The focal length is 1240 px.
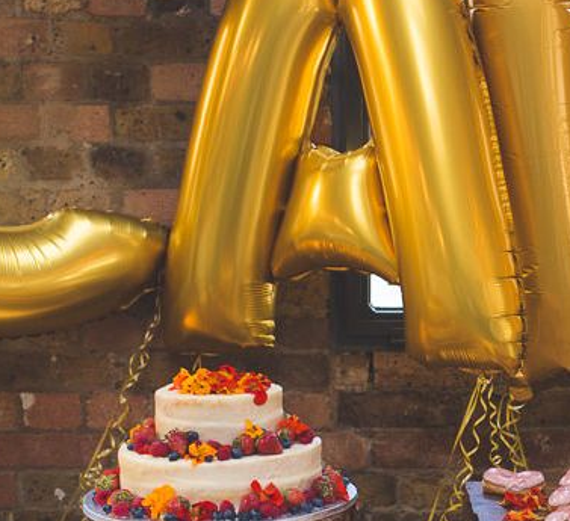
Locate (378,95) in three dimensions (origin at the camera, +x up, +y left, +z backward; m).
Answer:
(0.21, -0.12, -1.61)

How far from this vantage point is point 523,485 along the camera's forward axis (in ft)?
5.48

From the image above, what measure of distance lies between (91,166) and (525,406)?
0.79 meters

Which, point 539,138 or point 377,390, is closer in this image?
point 539,138

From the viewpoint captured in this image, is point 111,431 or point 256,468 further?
point 111,431

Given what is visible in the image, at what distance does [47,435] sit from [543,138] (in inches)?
36.4

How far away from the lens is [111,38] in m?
1.94

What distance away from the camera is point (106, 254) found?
170 centimetres

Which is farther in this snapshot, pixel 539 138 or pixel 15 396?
pixel 15 396

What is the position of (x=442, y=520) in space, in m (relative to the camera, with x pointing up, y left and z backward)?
(-0.42, -0.26, -2.01)

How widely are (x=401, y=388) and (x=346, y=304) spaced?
164mm

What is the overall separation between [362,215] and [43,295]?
442 mm

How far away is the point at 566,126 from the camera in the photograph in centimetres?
162

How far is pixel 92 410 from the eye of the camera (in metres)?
1.99

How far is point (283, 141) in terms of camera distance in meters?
1.68

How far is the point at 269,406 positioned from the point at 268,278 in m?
0.20

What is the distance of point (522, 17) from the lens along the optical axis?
1615 millimetres

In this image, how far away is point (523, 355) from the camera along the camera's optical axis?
5.19 ft

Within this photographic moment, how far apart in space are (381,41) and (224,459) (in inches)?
22.5

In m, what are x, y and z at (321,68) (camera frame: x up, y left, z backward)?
(0.26, -0.05, -1.70)

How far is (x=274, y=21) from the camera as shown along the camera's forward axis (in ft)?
5.43
